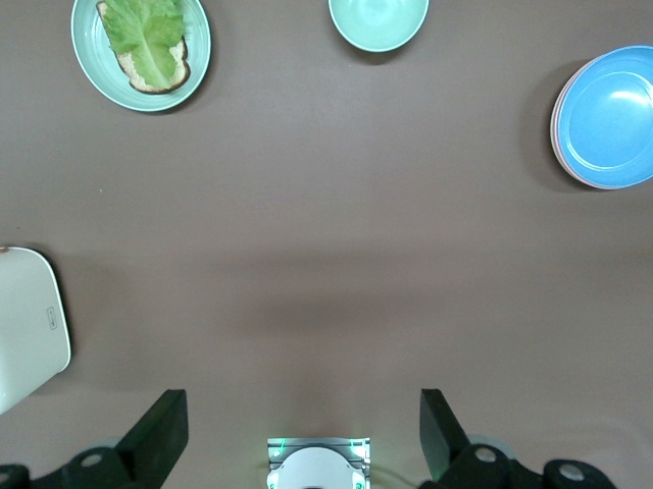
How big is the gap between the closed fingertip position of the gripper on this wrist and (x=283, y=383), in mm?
587

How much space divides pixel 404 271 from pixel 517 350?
0.835 ft

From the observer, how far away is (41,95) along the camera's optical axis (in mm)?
605

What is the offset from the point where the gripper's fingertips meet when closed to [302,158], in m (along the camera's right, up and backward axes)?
(-0.032, 0.205, -0.458)

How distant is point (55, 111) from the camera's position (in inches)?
24.00

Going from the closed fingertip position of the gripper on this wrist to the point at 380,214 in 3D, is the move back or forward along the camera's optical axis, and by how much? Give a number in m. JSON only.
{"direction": "forward", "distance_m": 0.477}

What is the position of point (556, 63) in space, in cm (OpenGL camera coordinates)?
(33.9, 27.8, -58.6)

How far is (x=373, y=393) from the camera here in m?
0.72

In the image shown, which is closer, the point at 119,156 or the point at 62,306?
the point at 119,156

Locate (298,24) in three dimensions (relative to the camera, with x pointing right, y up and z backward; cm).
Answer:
(-4.6, 33.0, -57.8)

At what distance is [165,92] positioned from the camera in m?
0.59

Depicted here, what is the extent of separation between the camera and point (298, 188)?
0.63m

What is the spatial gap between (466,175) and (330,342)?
0.36 metres

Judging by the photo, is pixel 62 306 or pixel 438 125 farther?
pixel 62 306

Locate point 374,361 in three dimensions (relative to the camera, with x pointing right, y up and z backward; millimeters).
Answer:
(81, -200, -704)

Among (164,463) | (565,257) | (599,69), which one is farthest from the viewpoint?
(565,257)

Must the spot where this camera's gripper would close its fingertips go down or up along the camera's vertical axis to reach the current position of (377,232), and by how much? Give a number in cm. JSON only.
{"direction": "up", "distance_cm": 8.9}

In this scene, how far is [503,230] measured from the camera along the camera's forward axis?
2.121 ft

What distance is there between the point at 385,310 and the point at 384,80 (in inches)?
14.56

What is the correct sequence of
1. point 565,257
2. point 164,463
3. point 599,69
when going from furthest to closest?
point 565,257 → point 599,69 → point 164,463

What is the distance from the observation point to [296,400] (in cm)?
72.5

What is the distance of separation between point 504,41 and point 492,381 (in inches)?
22.23

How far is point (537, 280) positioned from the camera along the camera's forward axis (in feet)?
2.18

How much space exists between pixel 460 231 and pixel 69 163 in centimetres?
64.1

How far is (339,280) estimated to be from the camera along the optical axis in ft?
2.19

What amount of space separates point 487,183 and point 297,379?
468 millimetres

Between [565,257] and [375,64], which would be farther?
[565,257]
